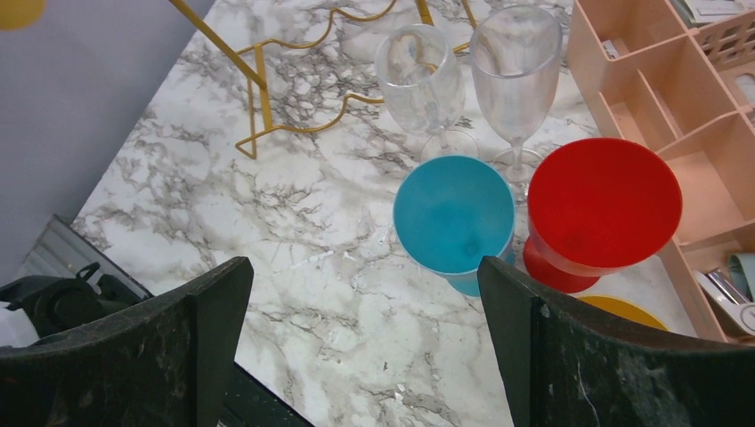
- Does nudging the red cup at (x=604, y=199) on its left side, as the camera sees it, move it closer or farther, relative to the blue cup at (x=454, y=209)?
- farther
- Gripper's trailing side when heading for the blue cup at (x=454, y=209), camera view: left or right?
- left
